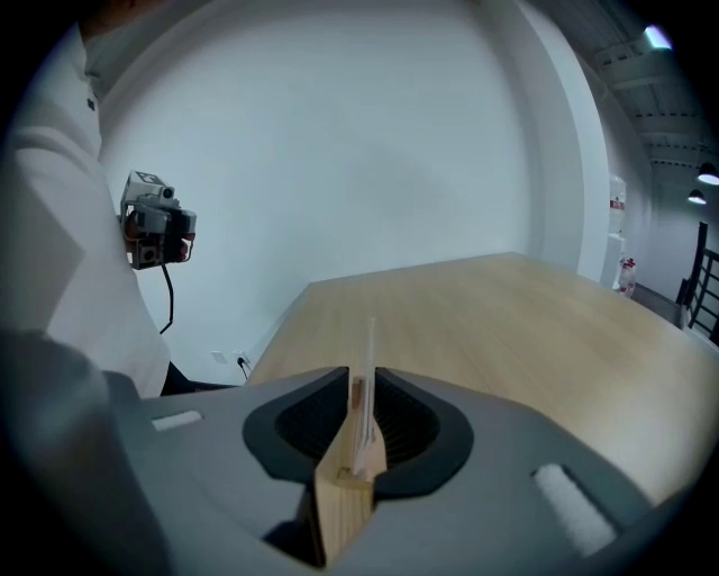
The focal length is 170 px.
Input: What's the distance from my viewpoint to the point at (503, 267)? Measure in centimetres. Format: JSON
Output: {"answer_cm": 51.3}
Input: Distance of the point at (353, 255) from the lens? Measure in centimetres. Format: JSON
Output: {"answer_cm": 65.5}
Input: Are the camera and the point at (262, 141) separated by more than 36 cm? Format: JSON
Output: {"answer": true}
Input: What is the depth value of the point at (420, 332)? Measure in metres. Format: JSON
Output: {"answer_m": 0.309}
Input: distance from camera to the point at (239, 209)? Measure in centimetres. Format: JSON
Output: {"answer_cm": 56.4}
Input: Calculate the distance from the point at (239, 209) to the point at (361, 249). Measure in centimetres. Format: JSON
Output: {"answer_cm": 51.9}
